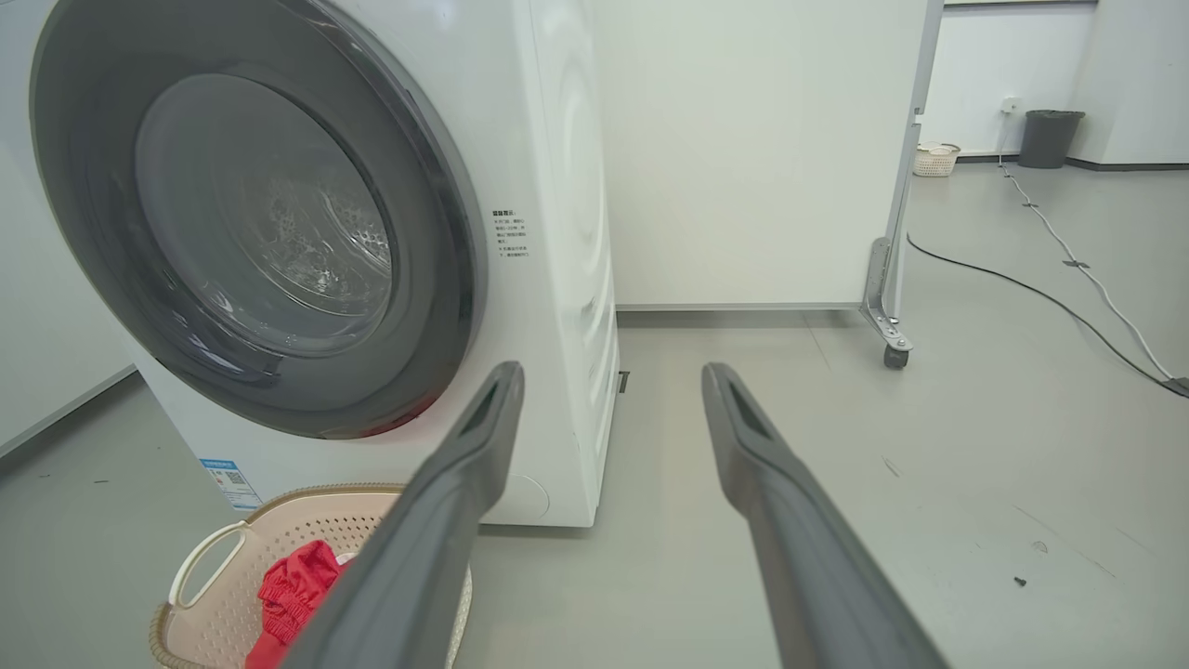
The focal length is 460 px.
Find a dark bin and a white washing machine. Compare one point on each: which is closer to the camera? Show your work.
Dark bin: pixel (1051, 126), depth ≈ 251.1 cm
White washing machine: pixel (316, 161), depth ≈ 44.7 cm
Comparison: 44.7 < 251.1
Closer to the camera: white washing machine
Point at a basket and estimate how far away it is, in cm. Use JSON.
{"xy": [204, 633], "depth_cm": 50.2}
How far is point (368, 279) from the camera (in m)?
0.524
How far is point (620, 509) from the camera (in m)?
0.755
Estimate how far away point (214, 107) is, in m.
0.414
